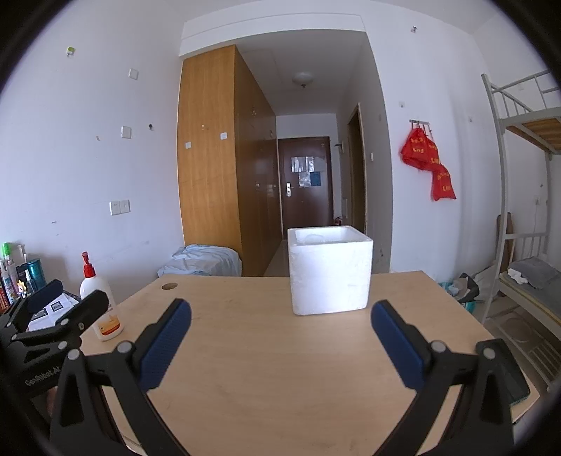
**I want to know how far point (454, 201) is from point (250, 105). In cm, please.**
229 cm

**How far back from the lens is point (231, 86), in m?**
1.53 m

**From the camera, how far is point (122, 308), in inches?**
18 in

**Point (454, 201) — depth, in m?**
1.39 m

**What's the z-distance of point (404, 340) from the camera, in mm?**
74 mm

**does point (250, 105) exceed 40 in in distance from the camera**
yep

